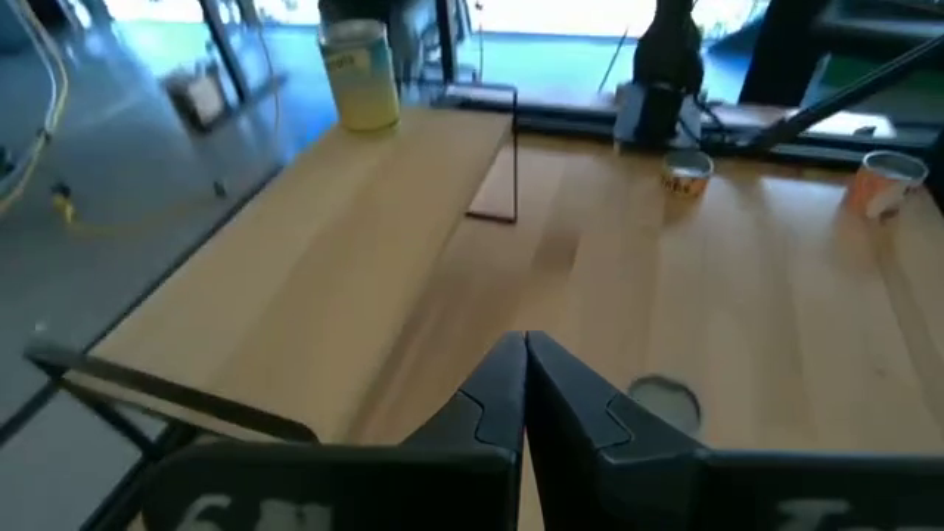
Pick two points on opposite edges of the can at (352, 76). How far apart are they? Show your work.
Actual span ~ 6.3 cm
Endpoints: (329, 81), (391, 68)
Apparent span = sqrt((391 - 329)**2 + (81 - 68)**2) = 63 px
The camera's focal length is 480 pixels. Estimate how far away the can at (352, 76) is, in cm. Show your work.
Depth = focal length * actual span / apparent span = 480 * 6.3 / 63 = 48.0 cm
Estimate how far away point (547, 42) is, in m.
2.984
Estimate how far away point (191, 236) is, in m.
2.009
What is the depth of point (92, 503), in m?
1.253
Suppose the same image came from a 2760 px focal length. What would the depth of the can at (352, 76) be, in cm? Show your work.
Depth = focal length * actual span / apparent span = 2760 * 6.3 / 63 = 276.0 cm
